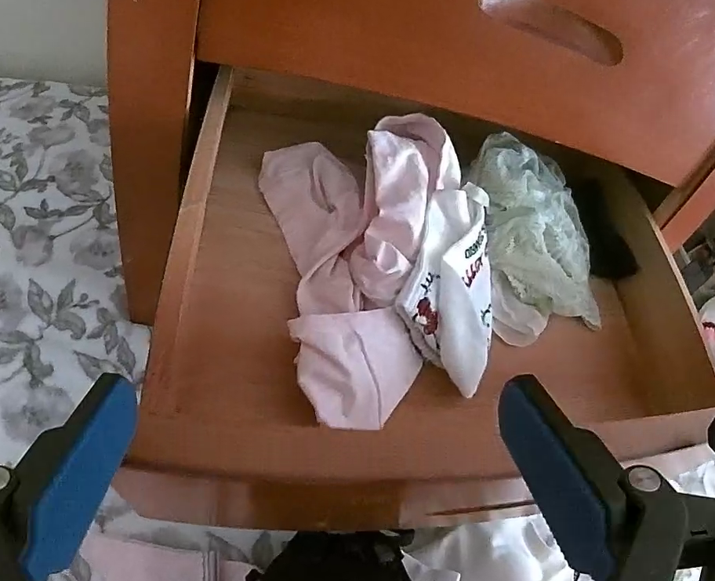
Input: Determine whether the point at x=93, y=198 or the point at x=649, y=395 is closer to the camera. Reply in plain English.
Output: It looks like the point at x=649, y=395 is nearer.
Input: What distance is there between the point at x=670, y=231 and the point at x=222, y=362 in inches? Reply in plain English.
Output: That's roughly 14.7 inches.
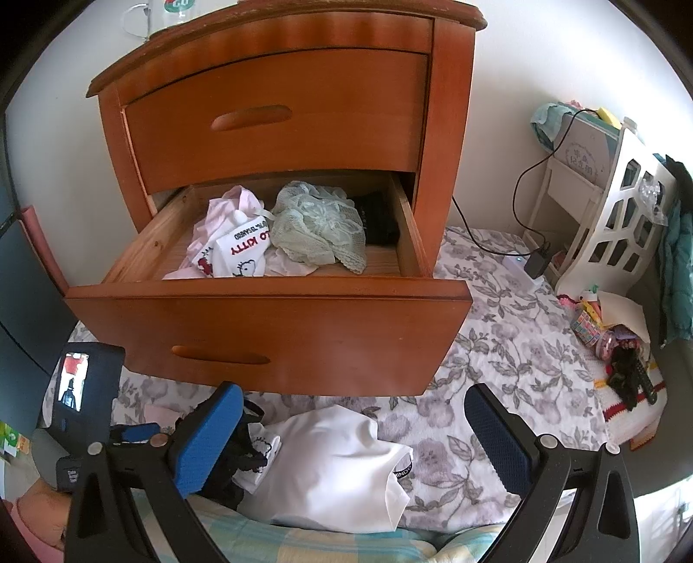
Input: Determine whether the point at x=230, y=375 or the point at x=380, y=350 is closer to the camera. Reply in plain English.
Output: It looks like the point at x=380, y=350 is nearer.
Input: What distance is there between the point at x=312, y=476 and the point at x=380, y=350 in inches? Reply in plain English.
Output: That's roughly 6.4 inches.
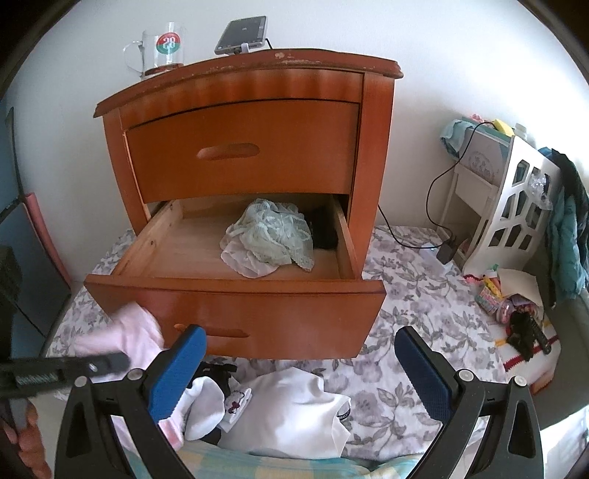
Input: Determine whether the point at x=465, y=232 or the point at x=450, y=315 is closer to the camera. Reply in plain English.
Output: It looks like the point at x=450, y=315 is nearer.
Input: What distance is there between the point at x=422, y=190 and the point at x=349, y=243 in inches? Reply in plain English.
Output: That's roughly 22.3 inches.
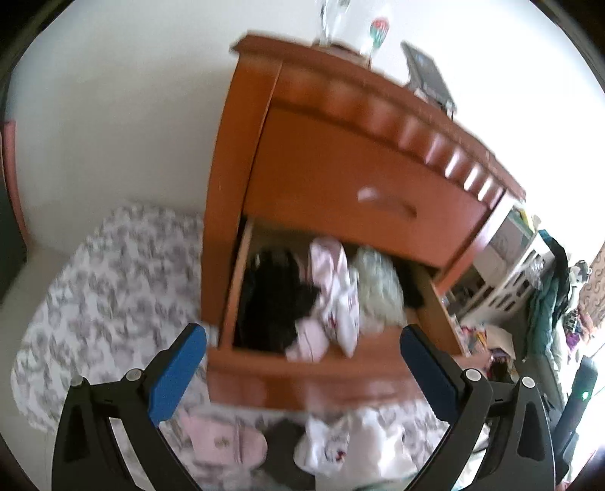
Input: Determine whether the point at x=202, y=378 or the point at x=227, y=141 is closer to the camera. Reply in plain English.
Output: It looks like the point at x=227, y=141 is nearer.
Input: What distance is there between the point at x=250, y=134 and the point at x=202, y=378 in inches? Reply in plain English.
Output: That's roughly 15.6 inches.
